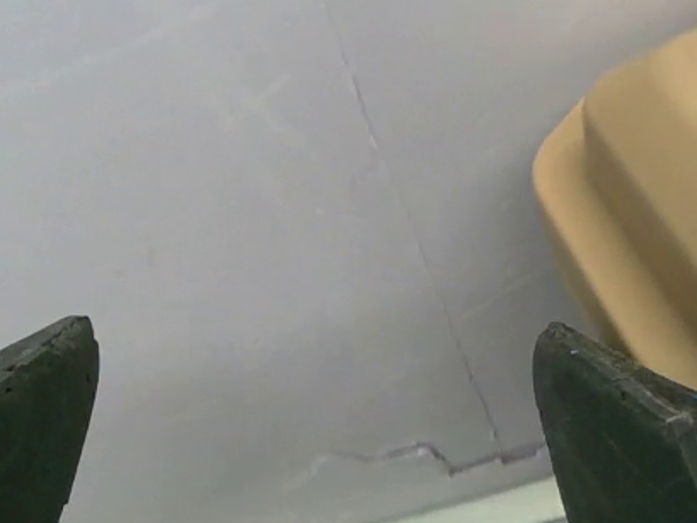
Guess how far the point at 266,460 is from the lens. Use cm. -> 29.2 cm
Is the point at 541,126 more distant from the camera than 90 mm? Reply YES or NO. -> YES
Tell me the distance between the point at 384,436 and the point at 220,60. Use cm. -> 17.8 cm
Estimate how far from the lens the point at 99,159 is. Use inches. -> 6.8 in
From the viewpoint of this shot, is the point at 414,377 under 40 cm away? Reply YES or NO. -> YES
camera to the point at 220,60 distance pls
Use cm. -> 15.8 cm
